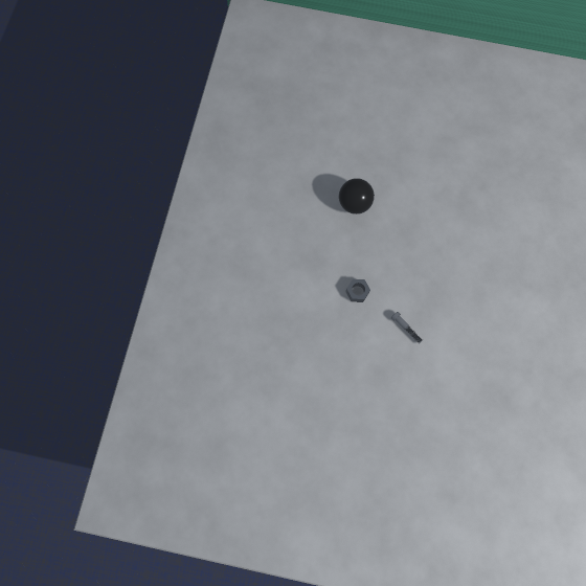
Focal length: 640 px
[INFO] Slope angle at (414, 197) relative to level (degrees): 0
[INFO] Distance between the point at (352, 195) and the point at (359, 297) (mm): 160
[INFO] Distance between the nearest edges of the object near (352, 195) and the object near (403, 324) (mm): 167
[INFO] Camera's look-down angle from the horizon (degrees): 72
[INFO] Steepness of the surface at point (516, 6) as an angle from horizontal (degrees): 90
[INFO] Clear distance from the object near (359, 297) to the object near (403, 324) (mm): 49
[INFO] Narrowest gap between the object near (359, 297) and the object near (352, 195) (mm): 108
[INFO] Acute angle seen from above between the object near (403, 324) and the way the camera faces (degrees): 45
